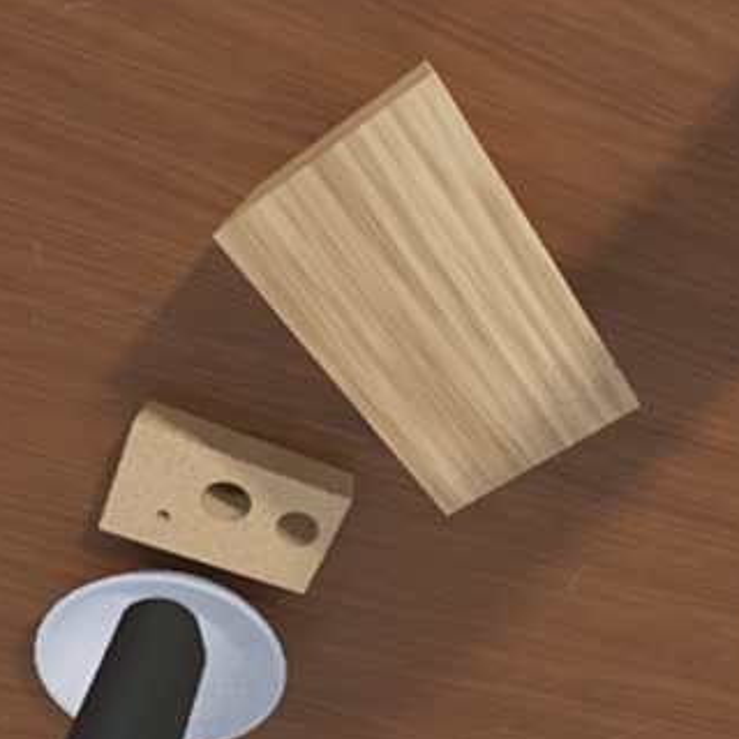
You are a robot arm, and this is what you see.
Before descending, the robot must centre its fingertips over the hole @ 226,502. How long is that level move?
4 inches
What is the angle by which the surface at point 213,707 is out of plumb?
46 deg
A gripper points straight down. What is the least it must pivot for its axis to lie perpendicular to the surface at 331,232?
0 deg
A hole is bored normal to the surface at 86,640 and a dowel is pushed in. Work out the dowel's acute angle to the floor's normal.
38 deg
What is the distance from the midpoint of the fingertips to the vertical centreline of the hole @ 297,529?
4 inches
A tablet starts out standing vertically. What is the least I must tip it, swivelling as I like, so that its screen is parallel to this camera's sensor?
64 deg
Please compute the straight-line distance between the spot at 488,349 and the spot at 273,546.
6 inches
